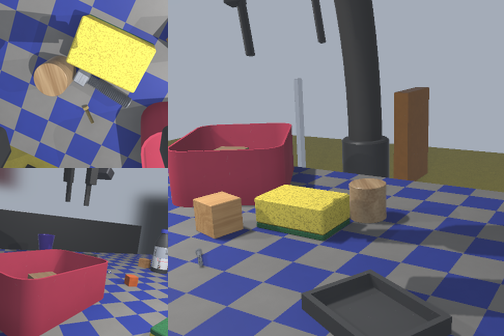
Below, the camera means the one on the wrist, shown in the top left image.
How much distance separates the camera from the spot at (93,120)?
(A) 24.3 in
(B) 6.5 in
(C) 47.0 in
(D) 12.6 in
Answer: (D)
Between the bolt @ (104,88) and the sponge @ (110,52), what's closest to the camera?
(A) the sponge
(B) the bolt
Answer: (A)
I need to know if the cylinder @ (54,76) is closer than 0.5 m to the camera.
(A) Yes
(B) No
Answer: (A)
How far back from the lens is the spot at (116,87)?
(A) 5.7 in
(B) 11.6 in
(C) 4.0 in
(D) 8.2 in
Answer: (B)
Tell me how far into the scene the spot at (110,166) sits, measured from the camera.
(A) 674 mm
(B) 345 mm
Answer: (B)
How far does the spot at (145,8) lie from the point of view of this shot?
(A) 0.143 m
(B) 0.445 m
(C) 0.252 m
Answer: (C)
